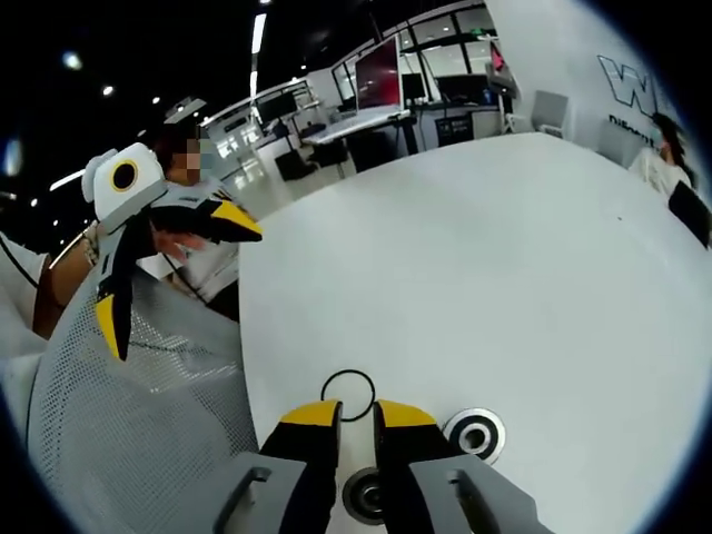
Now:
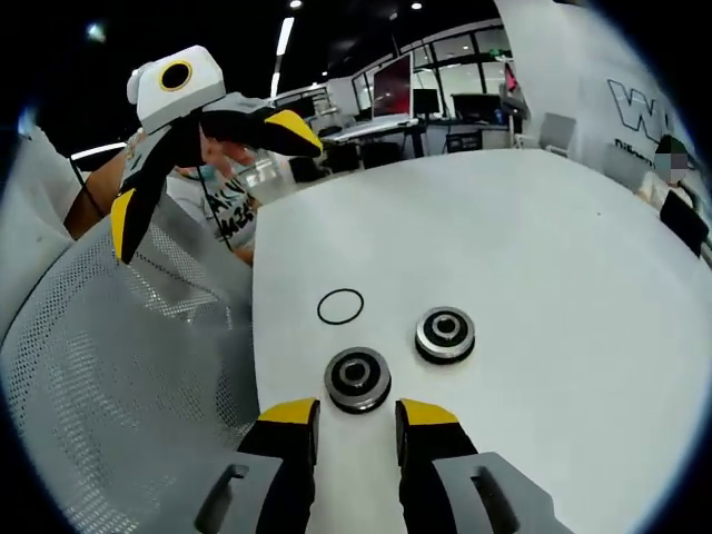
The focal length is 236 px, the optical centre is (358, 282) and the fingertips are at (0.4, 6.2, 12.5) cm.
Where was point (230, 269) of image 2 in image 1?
[215, 330]
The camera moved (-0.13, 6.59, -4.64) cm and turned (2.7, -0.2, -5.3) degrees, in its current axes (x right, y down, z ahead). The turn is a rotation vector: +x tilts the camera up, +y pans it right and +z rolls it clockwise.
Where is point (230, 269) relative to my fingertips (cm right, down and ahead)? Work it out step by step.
In image 1: (215, 330)
Lens distortion: too large to triangulate
Depth ≈ 27.4 cm
Right of the camera ≈ -16.6 cm
Down from the camera ≈ -1.6 cm
Offset = (right, down, depth) - fingertips = (-16.6, -1.6, 27.4) - (0.4, 6.2, 12.5) = (-17.0, -7.8, 14.9) cm
Between the fingers? no
